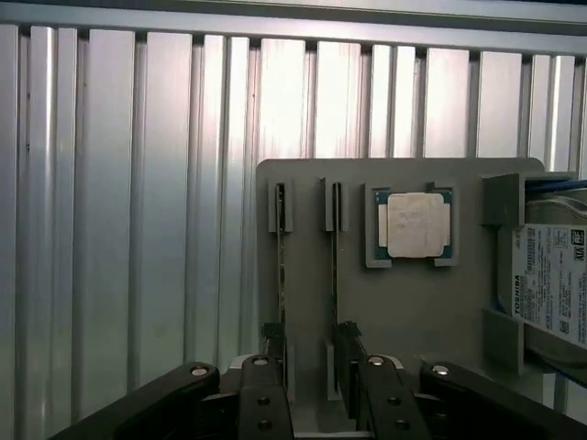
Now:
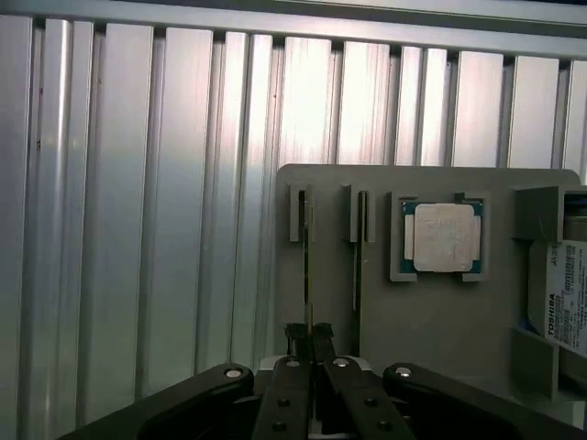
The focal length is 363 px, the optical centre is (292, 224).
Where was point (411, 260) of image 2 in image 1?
[385, 247]
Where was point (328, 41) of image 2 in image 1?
[303, 42]
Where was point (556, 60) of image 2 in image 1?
[519, 55]
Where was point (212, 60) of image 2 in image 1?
[192, 63]
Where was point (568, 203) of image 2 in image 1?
[529, 188]
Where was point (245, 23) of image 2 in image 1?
[222, 26]
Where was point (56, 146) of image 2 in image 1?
[44, 148]
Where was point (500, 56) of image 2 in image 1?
[466, 52]
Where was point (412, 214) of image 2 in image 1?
[385, 204]
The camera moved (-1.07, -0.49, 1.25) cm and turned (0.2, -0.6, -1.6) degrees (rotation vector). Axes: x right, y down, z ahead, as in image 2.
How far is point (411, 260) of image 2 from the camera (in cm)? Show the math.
Match in image 1: (385, 247)
Lens distortion: small
Corrected for the turn = (385, 247) rotated by (-0.2, 0.6, 1.6) degrees = (388, 251)
Disparity in x = 388 - 411 = -23 px
Pixels from centre = 388 - 292 = 96 px
Depth = (focal length * move right - pixels from centre * move ahead) / disparity = (363 * (-1.07) - 96 * 1.25) / (-23) = (-388.41 - 120) / (-23) = -508.41 / (-23) = 22.1 cm
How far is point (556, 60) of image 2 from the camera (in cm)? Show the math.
Match in image 1: (519, 55)
Lens distortion: small
Corrected for the turn = (519, 55) rotated by (-0.2, 0.6, 1.6) degrees = (529, 62)
Disparity in x = 529 - 556 = -27 px
Pixels from centre = 529 - 292 = 237 px
Depth = (focal length * move right - pixels from centre * move ahead) / disparity = (363 * (-1.07) - 237 * 1.25) / (-27) = (-388.41 - 296.25) / (-27) = -684.66 / (-27) = 25.4 cm
